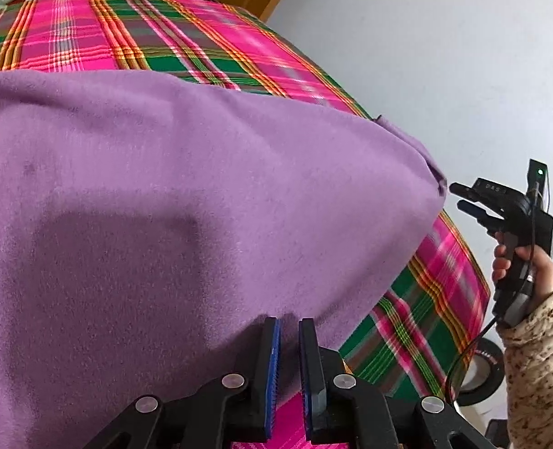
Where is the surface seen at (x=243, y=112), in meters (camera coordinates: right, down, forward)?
(-0.023, -0.077, 0.182)

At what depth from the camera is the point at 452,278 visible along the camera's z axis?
0.811 feet

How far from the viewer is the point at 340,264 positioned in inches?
6.63

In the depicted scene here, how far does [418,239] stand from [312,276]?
14.0 centimetres

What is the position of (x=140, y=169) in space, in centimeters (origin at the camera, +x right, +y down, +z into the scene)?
(-6.5, -2.7, 12.2)

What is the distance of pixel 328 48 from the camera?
0.997m

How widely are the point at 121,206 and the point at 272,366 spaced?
8.9cm

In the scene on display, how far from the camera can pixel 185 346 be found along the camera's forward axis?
9.9 cm

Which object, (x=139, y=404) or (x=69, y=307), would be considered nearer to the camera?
(x=139, y=404)

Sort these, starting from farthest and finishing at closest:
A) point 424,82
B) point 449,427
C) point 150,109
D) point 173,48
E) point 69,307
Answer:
point 424,82 > point 173,48 > point 150,109 > point 69,307 > point 449,427

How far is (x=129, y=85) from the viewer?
0.134m

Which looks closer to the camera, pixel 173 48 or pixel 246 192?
pixel 246 192

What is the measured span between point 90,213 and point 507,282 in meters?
0.376

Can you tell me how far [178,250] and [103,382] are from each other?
2.49 inches

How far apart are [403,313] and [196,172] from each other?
6.54 inches

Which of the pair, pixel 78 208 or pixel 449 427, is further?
pixel 78 208

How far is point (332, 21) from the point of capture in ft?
3.064

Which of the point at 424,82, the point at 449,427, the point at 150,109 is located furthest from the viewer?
the point at 424,82

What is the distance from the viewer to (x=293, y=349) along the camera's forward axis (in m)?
0.122

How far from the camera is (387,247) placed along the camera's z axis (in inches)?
7.99

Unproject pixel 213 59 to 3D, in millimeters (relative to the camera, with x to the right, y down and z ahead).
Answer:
(-73, -187, 274)

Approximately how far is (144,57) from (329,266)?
0.260 meters

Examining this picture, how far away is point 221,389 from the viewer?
0.069 metres
